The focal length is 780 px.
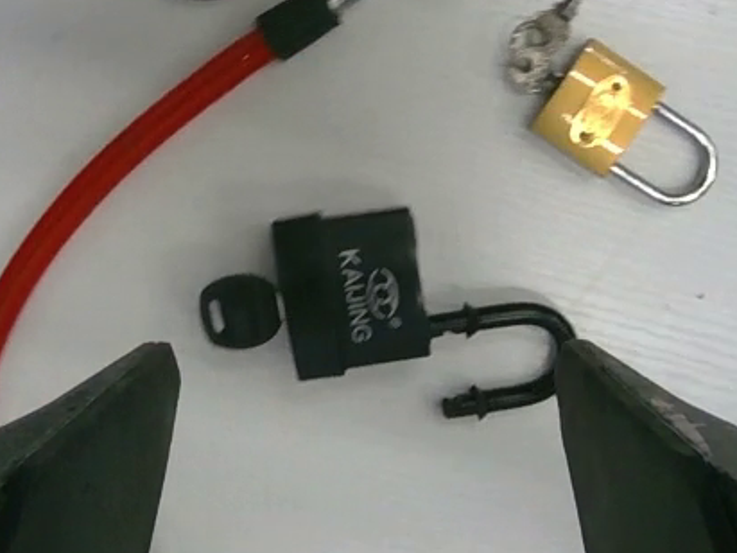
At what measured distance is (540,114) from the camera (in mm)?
261

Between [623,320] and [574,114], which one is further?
[623,320]

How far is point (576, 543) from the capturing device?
0.30 meters

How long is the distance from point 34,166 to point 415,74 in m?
0.14

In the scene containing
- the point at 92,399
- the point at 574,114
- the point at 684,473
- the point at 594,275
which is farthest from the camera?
the point at 594,275

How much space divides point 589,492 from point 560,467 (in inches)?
6.83

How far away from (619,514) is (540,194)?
17.7 centimetres

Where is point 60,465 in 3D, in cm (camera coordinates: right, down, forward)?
(-3.7, 2.3, 9.5)

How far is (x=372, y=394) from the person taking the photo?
294 millimetres

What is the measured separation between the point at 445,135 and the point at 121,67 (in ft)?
0.39

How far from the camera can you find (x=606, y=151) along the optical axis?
0.26 m

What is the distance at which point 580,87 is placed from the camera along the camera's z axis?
0.26 m

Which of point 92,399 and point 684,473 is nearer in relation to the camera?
point 684,473

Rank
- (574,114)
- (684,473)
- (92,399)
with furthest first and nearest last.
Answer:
(574,114) > (92,399) > (684,473)

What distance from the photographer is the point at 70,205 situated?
27.9 centimetres

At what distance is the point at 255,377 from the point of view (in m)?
0.29

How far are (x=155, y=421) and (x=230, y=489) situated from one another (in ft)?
0.58

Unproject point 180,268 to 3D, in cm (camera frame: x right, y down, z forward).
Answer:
(-7.0, -0.3, 28.9)

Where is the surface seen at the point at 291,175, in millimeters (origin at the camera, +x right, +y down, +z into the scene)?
(-28, -37, 280)

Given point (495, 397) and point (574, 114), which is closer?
point (574, 114)

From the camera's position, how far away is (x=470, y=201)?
0.913 feet

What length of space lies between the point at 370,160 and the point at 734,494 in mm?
212

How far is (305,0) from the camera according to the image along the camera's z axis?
25.5 centimetres
